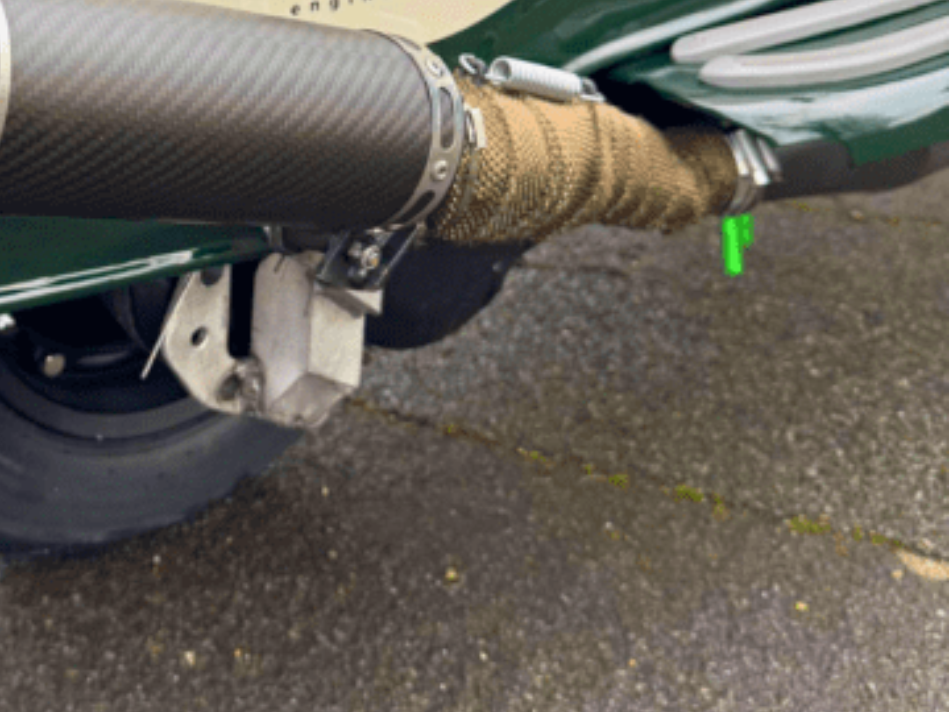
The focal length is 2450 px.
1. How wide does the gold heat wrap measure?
0.054 m
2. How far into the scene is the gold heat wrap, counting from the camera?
1.058 m
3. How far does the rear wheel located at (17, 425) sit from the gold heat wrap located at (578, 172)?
0.310 m
